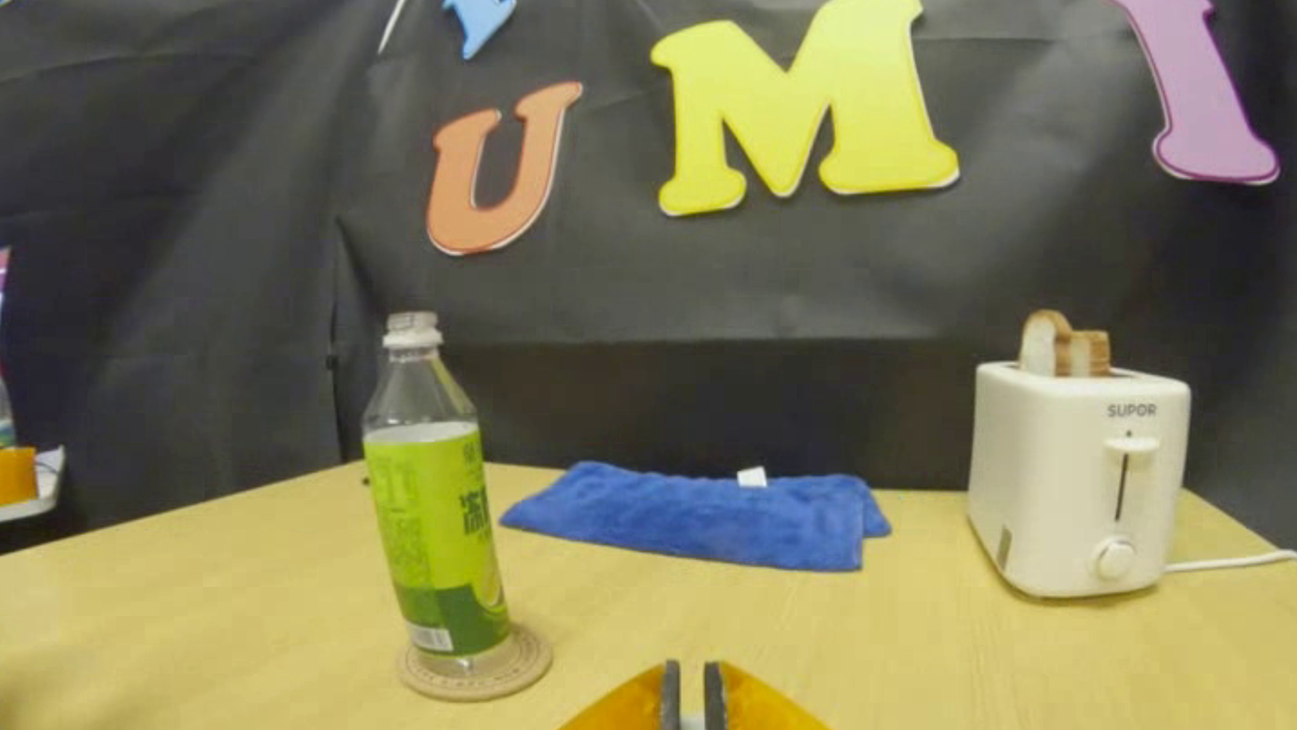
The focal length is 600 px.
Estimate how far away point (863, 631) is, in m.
0.328
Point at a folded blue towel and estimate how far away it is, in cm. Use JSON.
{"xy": [696, 517], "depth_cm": 52.2}
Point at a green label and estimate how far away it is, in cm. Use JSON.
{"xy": [433, 508], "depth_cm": 25.9}
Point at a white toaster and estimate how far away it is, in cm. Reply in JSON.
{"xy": [1076, 480], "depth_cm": 32.0}
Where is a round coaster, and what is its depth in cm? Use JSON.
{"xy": [522, 663], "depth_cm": 29.2}
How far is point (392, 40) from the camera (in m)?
1.016
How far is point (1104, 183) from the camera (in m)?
0.430
